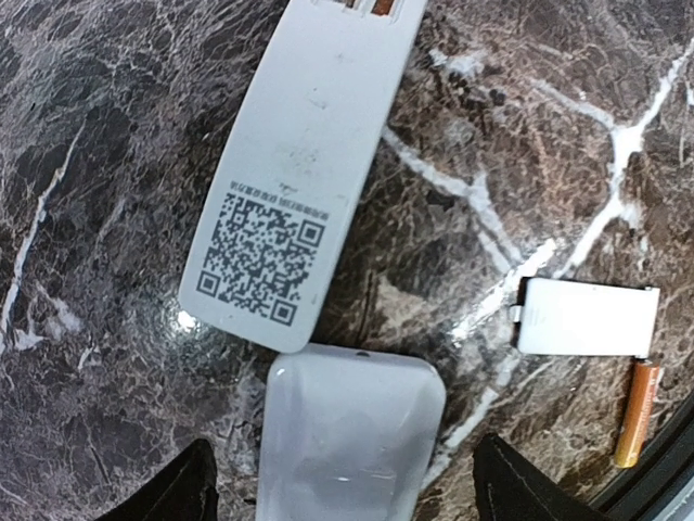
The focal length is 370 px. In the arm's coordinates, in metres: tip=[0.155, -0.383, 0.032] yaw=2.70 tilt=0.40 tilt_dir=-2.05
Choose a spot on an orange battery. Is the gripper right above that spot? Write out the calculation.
Orange battery: pixel (634, 426)
Spot straight below the gripper: (346, 459)
Offset right in the picture ≈ 0.109 m
Offset up in the picture ≈ -0.010 m (measured in the arm's xy plane; from this camera angle, the point appears above the landing spot)
Picture right, in the arm's axes = (cos(yaw), sin(yaw)) = (cos(2.70), sin(2.70)) = (-0.904, 0.427)
Picture up, in the arm's axes = (-sin(yaw), cos(yaw)) = (-0.427, -0.904)
Move = offset right * picture right + offset up * picture up = 0.109 * (-0.904, 0.427) + (-0.010) * (-0.427, -0.904) = (-0.094, 0.056) m
Target = tip + move = (0.155, -0.383) + (-0.094, 0.056) = (0.061, -0.327) m
Distance to move = sqrt((-0.094)^2 + 0.056^2) = 0.109 m
Lined up (within 0.02 m)? 0.109 >= 0.02, so no
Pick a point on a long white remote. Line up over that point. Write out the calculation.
Long white remote: pixel (283, 198)
Spot straight below the gripper: (346, 459)
Offset right in the picture ≈ -0.014 m
Offset up in the picture ≈ 0.069 m
Picture right, in the arm's axes = (cos(yaw), sin(yaw)) = (cos(2.70), sin(2.70)) = (-0.904, 0.427)
Picture up, in the arm's axes = (-sin(yaw), cos(yaw)) = (-0.427, -0.904)
Move = offset right * picture right + offset up * picture up = -0.014 * (-0.904, 0.427) + 0.069 * (-0.427, -0.904) = (-0.017, -0.068) m
Target = tip + move = (0.155, -0.383) + (-0.017, -0.068) = (0.138, -0.451) m
Distance to move = sqrt((-0.017)^2 + (-0.068)^2) = 0.070 m
Lined up already (within 0.02 m)? 0.070 >= 0.02, so no
